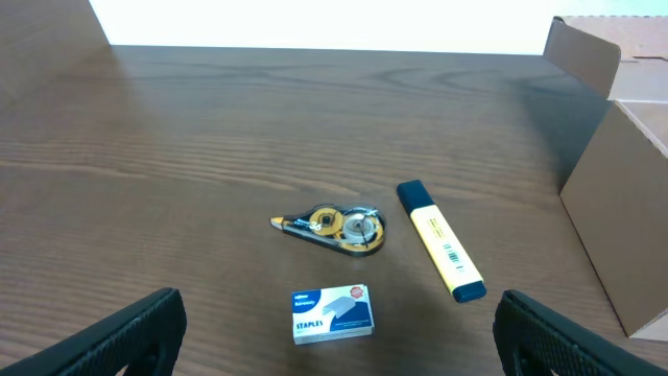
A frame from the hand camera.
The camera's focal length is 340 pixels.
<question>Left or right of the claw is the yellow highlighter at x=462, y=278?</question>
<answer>right</answer>
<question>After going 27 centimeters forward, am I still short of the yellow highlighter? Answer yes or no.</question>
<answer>no</answer>
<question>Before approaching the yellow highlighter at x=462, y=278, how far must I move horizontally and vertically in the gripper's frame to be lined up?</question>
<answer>right by 9.0 centimeters, down by 9.0 centimeters</answer>
